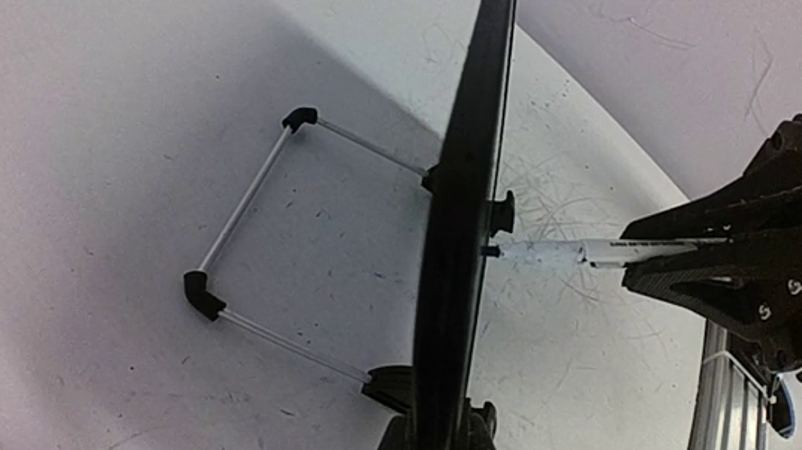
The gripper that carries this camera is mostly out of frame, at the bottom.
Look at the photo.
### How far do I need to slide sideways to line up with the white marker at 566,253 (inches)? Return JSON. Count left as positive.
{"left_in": -1.6}

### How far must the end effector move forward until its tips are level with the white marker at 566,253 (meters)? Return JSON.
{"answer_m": 0.076}

